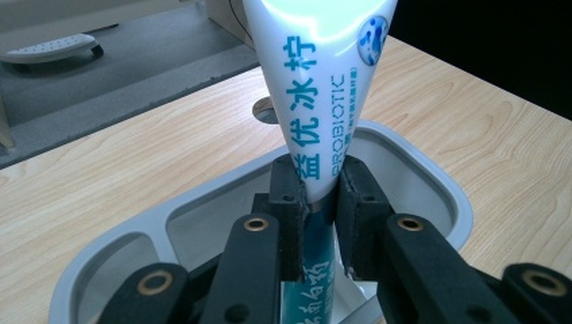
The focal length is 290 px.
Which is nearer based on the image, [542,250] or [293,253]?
[293,253]

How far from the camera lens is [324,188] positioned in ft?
0.300

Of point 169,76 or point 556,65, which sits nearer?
point 556,65

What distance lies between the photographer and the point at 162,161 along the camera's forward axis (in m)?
0.280

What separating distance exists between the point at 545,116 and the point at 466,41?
3.064 feet

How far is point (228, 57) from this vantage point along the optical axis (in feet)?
5.030

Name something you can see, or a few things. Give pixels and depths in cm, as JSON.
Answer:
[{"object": "light grey cup", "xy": [432, 196], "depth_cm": 13.2}]

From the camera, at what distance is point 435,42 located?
1188 mm

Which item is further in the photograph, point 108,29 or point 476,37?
point 108,29

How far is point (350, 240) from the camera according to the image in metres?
0.081

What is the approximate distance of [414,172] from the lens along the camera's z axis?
13.7cm

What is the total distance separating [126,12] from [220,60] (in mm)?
501

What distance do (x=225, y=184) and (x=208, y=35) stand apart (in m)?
1.774

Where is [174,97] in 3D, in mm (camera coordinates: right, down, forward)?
(-496, -286, 1299)

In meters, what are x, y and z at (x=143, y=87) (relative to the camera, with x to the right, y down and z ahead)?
(-0.661, -0.348, 1.351)

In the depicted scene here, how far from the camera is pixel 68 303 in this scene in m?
0.093

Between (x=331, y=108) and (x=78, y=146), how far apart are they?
12.05 inches

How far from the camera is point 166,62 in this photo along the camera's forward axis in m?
1.490
